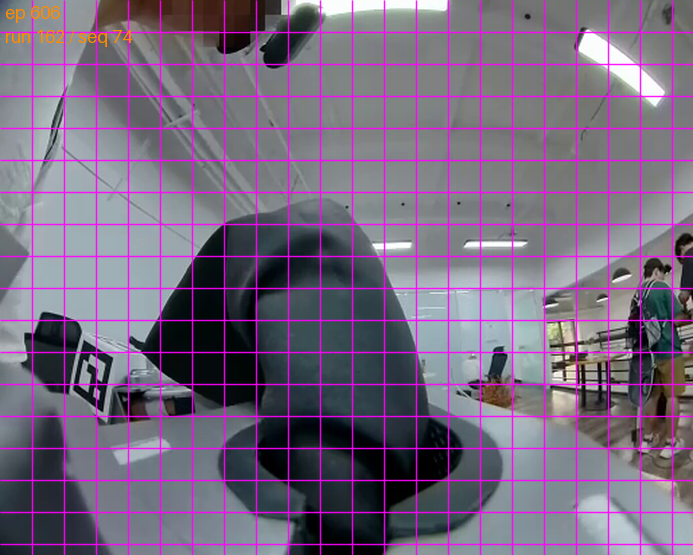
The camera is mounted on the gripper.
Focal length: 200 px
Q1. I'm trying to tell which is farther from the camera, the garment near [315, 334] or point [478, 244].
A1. point [478, 244]

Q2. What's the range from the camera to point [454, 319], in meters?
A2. 3.78

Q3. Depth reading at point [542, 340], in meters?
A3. 3.11

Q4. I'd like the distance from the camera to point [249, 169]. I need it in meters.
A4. 2.73

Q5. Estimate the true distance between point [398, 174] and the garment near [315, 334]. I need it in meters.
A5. 3.35

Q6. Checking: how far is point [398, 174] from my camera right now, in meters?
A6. 2.89

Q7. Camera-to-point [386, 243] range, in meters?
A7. 3.25

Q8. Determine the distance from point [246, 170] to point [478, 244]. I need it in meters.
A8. 3.88

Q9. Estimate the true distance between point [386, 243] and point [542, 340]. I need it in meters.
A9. 3.97

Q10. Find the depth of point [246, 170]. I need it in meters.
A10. 2.76

